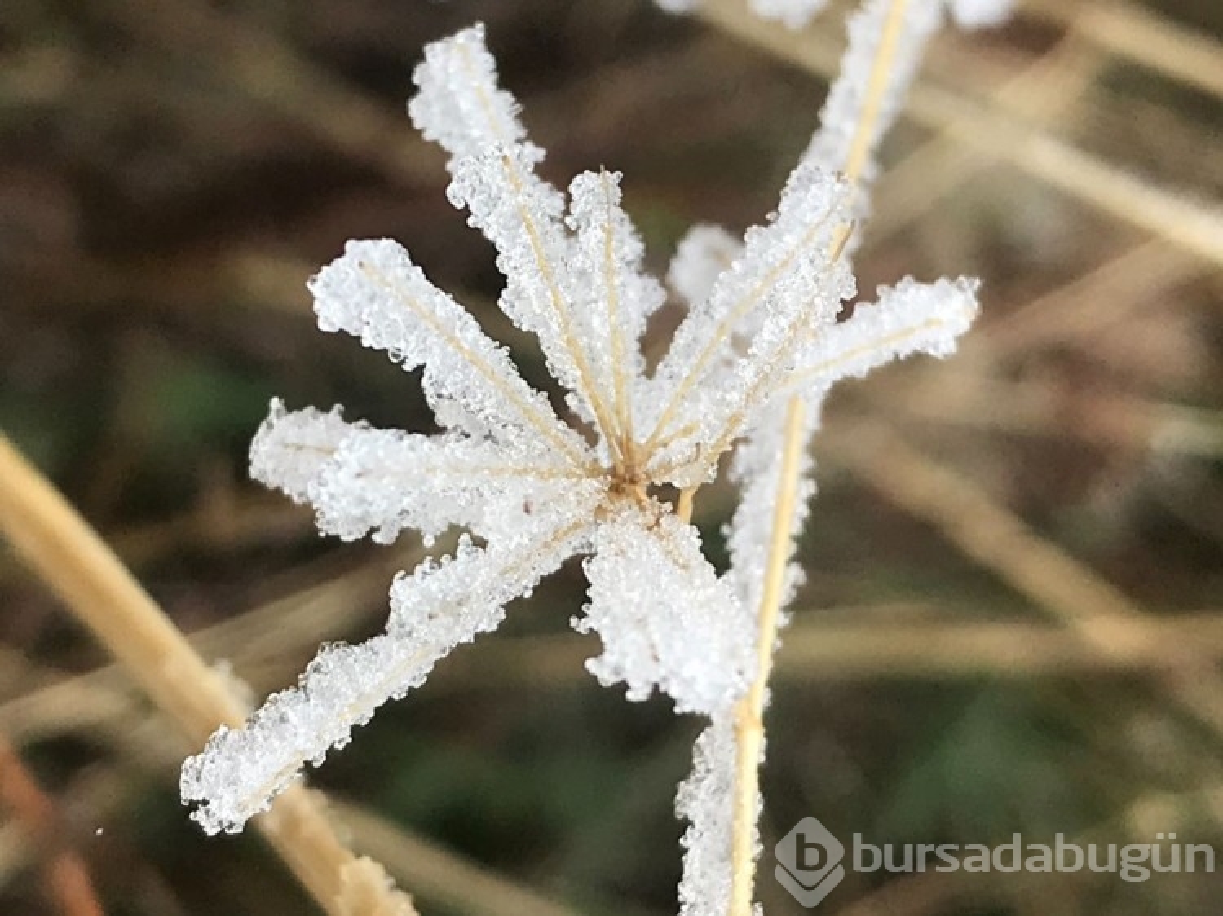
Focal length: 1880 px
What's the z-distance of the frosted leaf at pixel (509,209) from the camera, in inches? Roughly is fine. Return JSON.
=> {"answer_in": 3}
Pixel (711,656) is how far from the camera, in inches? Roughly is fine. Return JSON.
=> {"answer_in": 3}
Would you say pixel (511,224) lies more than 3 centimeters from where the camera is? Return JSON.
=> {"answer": true}
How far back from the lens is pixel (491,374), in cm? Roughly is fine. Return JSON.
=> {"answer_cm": 8}
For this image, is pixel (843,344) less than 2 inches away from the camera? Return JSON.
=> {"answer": false}
